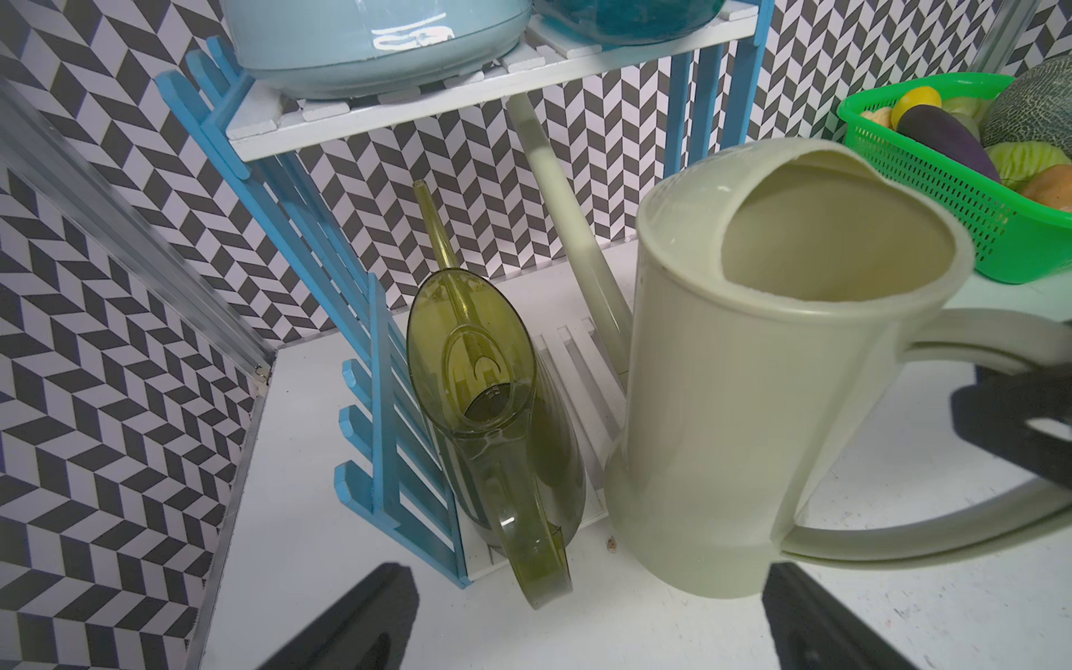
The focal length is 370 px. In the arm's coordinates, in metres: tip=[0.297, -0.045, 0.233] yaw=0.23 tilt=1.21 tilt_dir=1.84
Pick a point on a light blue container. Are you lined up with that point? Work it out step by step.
Light blue container: pixel (325, 49)
Where the gripper would land if it went straight down: (596, 661)
Error right in the image: about -0.070 m
Error up in the image: about 0.128 m
Image right, in the arm's axes = (cos(yaw), sin(yaw)) = (cos(0.23), sin(0.23)) = (0.974, 0.228)
Image up, in the arm's axes = (-sin(yaw), cos(yaw)) = (-0.228, 0.974)
Move = error right * image right + error up * image up = -0.070 * (0.974, 0.228) + 0.128 * (-0.228, 0.974) = (-0.097, 0.109) m
Goal = tip + move = (0.297, -0.045) + (-0.097, 0.109) = (0.200, 0.064) m
Length of the move = sqrt((-0.097)^2 + 0.109^2) = 0.146 m
Lined up (within 0.02 m)? 0.146 >= 0.02, so no
